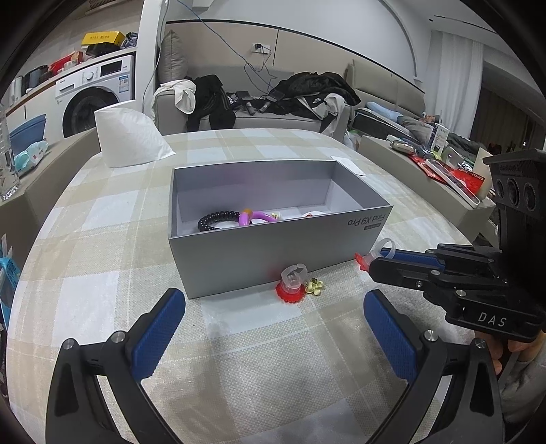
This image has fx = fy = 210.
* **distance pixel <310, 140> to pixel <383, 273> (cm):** 48.0
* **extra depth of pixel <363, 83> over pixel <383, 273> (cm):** 160.9
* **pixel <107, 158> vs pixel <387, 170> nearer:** pixel <107, 158>
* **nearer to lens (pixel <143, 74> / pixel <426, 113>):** pixel <143, 74>
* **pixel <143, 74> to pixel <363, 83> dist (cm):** 214.2
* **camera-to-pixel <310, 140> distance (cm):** 52.2
